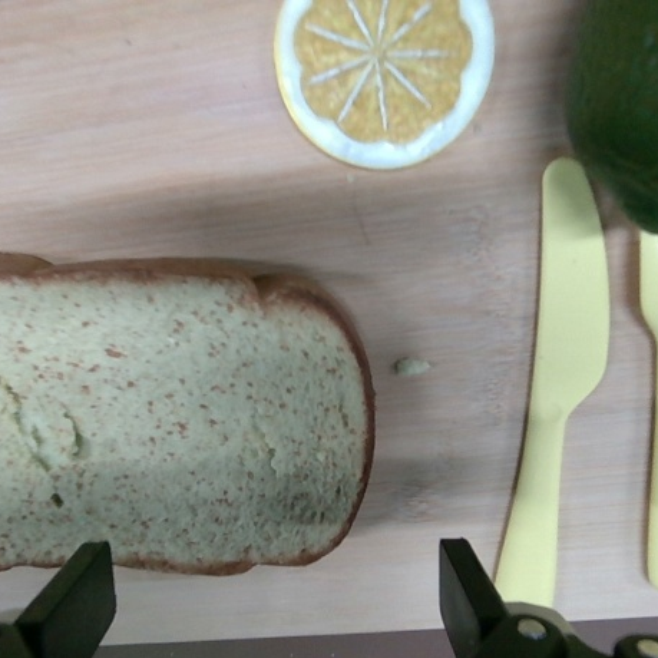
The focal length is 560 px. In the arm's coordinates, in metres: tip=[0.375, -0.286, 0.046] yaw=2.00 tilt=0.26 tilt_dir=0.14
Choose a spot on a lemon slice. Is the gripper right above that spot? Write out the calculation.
Lemon slice: pixel (383, 58)
Where the gripper would land: (285, 503)
Gap right in the picture ≈ 0.028 m
Gap up in the picture ≈ 0.133 m
Picture right, in the arm's axes = (cos(yaw), sin(yaw)) = (cos(2.00), sin(2.00)) = (-0.416, 0.909)
Picture up, in the arm's axes = (-sin(yaw), cos(yaw)) = (-0.909, -0.416)
Move = gap right × picture right + gap up × picture up = 0.028 × (-0.416, 0.909) + 0.133 × (-0.909, -0.416) = (-0.133, -0.030) m
New position = tip + move = (0.375, -0.286) + (-0.133, -0.030) = (0.242, -0.316) m
Distance to move = √((-0.133)² + (-0.030)²) = 0.136 m
Lined up (within 0.02 m)? 0.136 ≥ 0.02, so no
